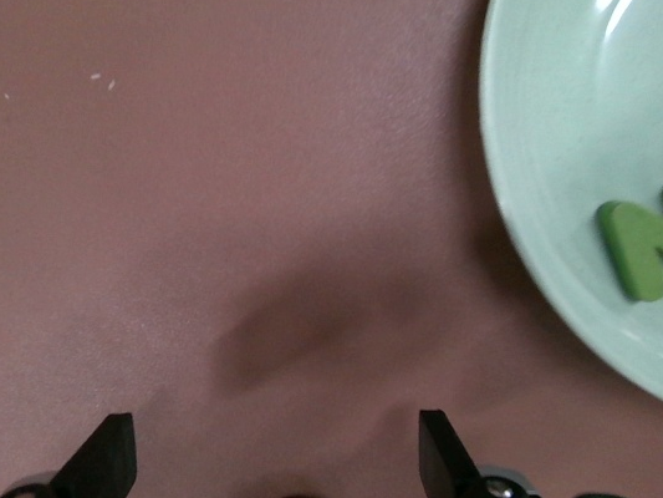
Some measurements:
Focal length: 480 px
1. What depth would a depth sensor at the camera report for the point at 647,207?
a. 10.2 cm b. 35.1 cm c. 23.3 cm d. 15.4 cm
d.
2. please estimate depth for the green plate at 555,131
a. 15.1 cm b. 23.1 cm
a.
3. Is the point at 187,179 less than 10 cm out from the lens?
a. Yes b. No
b.
